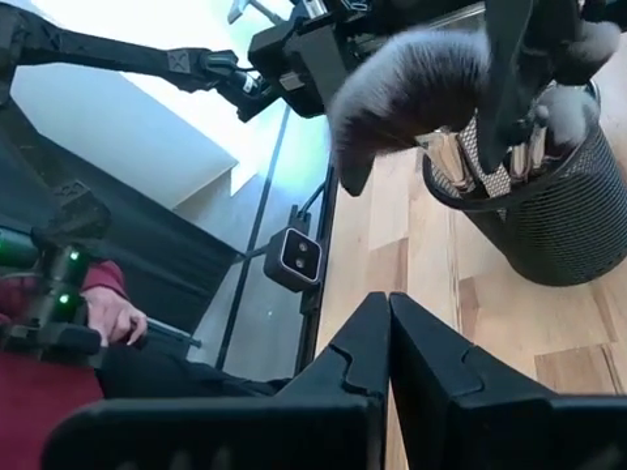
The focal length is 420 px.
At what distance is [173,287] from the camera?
7.623ft

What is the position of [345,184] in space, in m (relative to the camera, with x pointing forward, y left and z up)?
(0.179, -0.014, 0.021)

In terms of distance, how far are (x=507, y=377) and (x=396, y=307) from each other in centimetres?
3.4

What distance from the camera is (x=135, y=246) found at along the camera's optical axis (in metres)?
2.201

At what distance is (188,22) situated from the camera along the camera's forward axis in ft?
8.235

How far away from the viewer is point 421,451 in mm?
73

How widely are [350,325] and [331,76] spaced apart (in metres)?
0.144

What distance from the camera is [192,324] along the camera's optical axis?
2.403 m

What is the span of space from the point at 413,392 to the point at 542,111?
0.134 m

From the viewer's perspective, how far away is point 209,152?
3.127 m

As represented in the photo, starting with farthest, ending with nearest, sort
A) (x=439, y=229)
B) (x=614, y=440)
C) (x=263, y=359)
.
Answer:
(x=263, y=359) → (x=439, y=229) → (x=614, y=440)

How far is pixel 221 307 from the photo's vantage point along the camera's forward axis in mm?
2352

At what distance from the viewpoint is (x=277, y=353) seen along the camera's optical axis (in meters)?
1.797

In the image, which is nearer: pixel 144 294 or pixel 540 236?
pixel 540 236

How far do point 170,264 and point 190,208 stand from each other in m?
1.332

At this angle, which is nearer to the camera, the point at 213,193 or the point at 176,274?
the point at 176,274

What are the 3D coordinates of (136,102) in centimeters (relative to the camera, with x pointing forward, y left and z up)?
(277.9, 110.9, 83.7)
